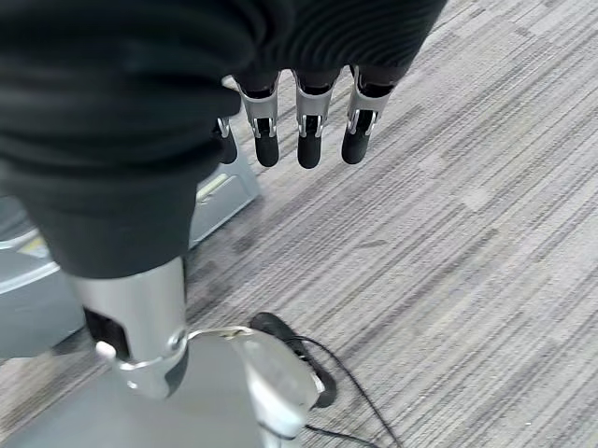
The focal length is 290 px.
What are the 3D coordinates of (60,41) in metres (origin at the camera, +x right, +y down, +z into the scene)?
(-0.029, -0.026, 0.038)

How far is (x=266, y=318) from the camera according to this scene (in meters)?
0.481

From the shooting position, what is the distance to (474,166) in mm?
550

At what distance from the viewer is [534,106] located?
580 millimetres

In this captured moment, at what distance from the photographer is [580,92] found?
0.580 m

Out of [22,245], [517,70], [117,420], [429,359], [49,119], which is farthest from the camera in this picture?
[517,70]

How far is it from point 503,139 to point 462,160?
0.091m

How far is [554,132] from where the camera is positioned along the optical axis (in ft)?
1.821

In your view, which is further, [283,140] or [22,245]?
[283,140]

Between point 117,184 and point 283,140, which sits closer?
point 117,184

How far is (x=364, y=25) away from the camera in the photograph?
0.064 m

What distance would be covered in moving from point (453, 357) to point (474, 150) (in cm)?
38.2

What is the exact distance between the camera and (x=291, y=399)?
0.855ft

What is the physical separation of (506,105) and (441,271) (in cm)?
38.2

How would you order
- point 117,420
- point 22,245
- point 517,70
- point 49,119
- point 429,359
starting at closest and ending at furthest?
1. point 49,119
2. point 117,420
3. point 22,245
4. point 429,359
5. point 517,70

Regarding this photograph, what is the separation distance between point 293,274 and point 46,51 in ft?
1.610

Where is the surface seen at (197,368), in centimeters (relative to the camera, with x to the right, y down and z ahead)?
(-6.9, 10.4, 23.1)

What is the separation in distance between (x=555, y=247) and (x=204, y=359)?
0.582 m

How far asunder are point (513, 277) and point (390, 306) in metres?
0.208

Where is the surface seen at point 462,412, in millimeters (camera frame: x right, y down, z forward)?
(264, 260, 432)

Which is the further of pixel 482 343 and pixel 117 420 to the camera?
pixel 482 343

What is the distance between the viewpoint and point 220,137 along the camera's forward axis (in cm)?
17.3

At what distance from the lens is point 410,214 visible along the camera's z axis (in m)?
0.535
